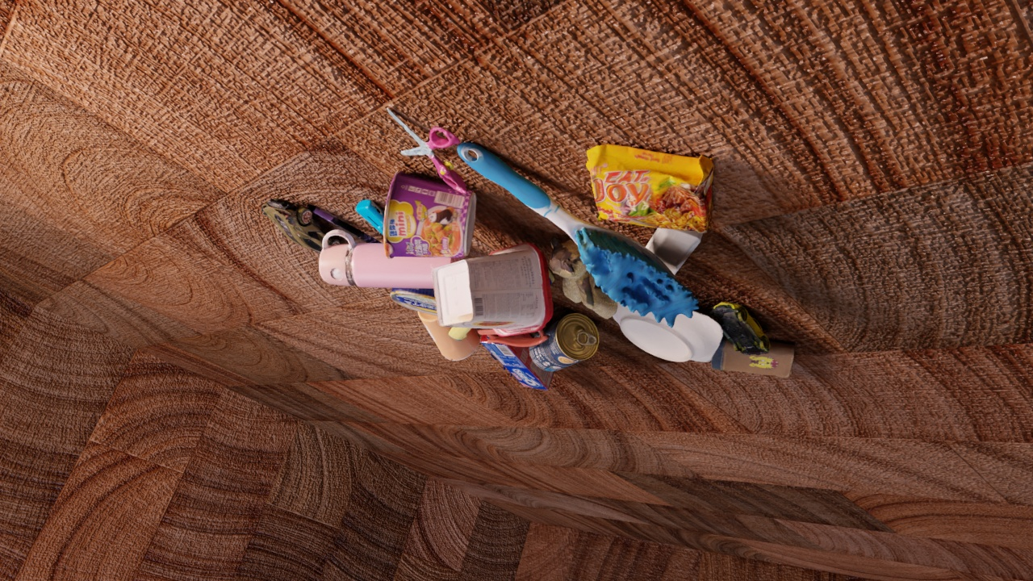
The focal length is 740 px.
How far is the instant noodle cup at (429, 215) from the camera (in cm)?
91.2
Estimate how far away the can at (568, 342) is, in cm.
119.7
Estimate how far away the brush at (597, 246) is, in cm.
83.5
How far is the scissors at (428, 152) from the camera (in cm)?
83.2
